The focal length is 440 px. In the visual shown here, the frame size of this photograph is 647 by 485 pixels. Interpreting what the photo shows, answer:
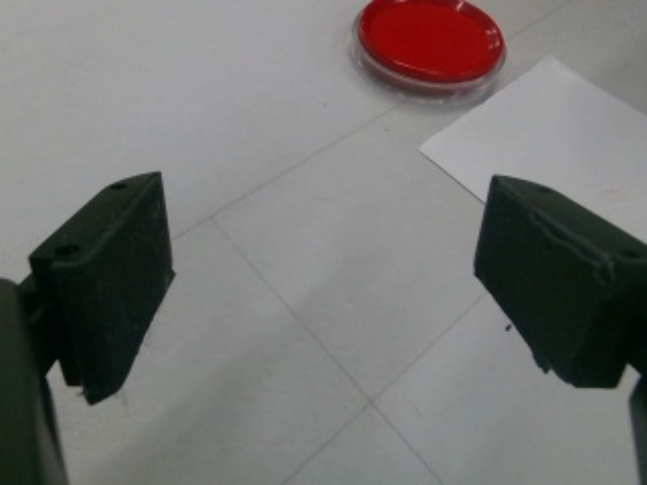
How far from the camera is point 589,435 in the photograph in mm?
146

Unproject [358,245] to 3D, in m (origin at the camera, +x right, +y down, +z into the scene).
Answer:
(0.014, 0.001, 0.176)

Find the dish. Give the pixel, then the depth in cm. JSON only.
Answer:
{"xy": [431, 41], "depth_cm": 23.2}

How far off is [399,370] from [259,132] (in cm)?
12.2

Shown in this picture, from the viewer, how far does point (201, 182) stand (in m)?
0.18

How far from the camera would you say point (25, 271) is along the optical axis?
6.08 inches

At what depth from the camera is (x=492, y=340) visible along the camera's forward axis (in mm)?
160

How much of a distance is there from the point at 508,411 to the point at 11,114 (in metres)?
0.24

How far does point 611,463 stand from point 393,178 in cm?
12.6

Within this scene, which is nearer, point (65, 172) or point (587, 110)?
point (65, 172)

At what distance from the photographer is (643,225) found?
7.67 inches

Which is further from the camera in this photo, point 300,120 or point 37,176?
point 300,120

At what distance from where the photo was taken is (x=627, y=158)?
8.48 inches

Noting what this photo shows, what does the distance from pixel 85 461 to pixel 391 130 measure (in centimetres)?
18.0

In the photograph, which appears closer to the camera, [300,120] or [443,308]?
[443,308]

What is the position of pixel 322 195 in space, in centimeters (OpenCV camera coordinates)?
(-0.1, -2.0, 18.8)

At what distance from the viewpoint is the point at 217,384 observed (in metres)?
0.14

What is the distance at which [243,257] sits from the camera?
0.550ft
